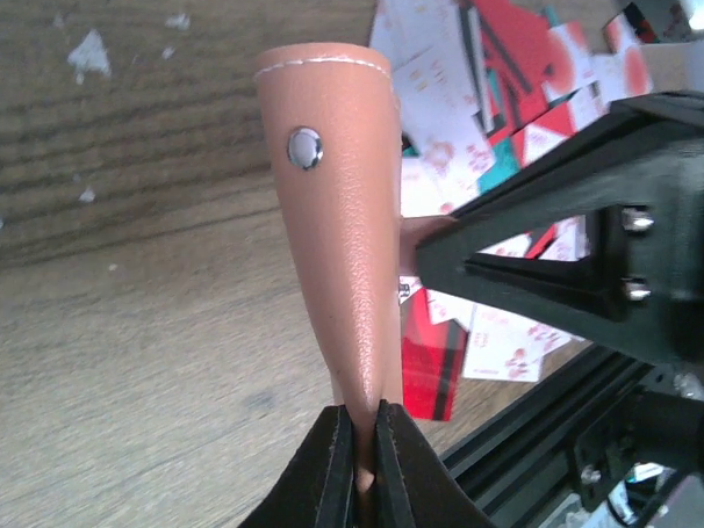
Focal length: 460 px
Operator: Tell me if the surface at <340, 288> is farther away than the surface at <351, 4>. (yes/no)
Robot: No
Operator: What's the depth to the surface at <654, 12> in inches? Roughly is fine. Use a full sentence.
Robot: The surface at <654, 12> is at a depth of 5 inches.
Operator: please estimate depth for the surface at <523, 360>
[inches] Roughly is fine. Use a full sentence.
Robot: In this image, the depth of the surface at <523, 360> is roughly 13 inches.
Operator: Is the surface at <6, 171> more in the foreground than the surface at <409, 425>? (yes/no)
Robot: No
